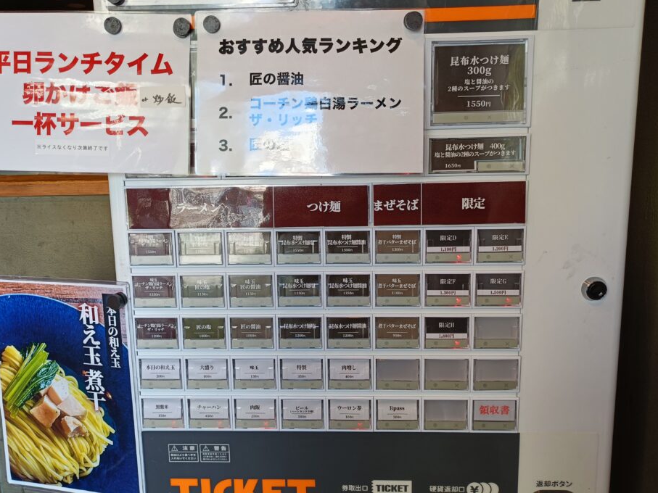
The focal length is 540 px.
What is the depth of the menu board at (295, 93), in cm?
71.4
